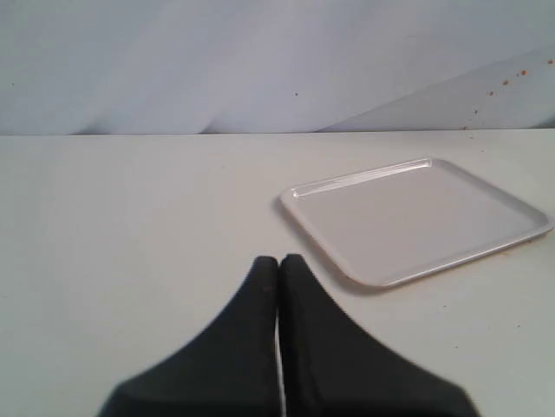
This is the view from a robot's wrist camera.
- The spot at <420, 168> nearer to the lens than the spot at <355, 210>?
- No
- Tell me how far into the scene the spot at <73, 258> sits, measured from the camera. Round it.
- Approx. 41 cm
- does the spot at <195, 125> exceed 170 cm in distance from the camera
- No
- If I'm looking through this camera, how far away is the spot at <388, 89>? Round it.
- Approx. 70 cm
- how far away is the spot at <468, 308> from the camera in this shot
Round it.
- Approx. 36 cm
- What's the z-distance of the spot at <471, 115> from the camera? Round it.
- Approx. 74 cm
